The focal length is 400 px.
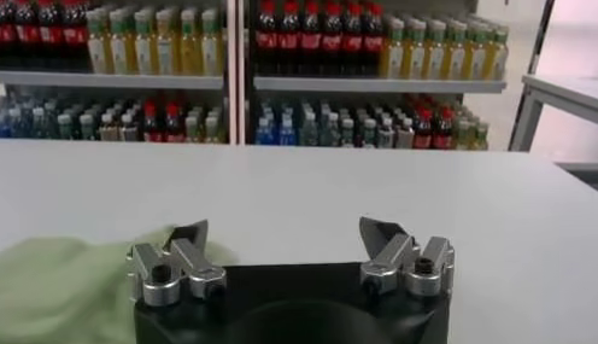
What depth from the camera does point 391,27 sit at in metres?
1.320

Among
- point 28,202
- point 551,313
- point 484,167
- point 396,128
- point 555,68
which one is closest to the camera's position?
point 551,313

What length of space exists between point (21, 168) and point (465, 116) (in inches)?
56.50

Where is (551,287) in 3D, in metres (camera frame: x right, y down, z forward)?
(0.206, 0.094, 0.326)

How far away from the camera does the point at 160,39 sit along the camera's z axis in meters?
1.276

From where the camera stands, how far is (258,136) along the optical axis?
140.1 centimetres

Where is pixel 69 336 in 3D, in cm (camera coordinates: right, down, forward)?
(-14.7, 10.5, 25.3)

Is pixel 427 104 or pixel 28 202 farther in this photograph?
pixel 427 104

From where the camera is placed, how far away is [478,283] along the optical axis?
32.7 centimetres

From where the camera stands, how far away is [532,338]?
27.7cm

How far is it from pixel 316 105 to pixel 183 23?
58.1 cm

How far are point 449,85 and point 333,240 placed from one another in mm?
1168

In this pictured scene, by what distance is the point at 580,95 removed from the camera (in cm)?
102.8

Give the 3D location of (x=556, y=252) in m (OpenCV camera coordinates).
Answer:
(0.238, 0.075, 0.371)

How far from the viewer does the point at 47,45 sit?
1261mm

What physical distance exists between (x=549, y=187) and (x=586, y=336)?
0.259 metres

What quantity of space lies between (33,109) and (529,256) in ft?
4.954

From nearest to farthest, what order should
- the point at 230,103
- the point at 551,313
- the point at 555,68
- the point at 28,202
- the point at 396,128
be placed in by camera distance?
the point at 551,313, the point at 28,202, the point at 230,103, the point at 396,128, the point at 555,68

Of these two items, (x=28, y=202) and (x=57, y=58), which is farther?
(x=57, y=58)

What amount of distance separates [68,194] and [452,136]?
1323mm

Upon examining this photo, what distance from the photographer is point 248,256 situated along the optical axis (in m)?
0.341

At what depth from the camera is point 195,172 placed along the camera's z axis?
48.2 cm
